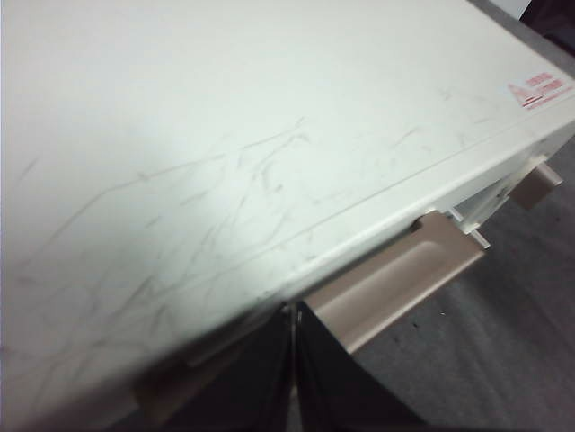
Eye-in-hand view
Query: Which is at a greater distance from the camera, the handle near x=395, y=280 or the spot at pixel x=444, y=147?
Result: It would be the spot at pixel x=444, y=147.
Query: Which is at a greater distance from the camera, the spot at pixel x=164, y=117 or the spot at pixel x=248, y=25?
Result: It would be the spot at pixel x=248, y=25.
Query: Which is at a greater distance from the camera, the spot at pixel x=349, y=50 or the spot at pixel x=199, y=262?
Result: It would be the spot at pixel x=349, y=50.
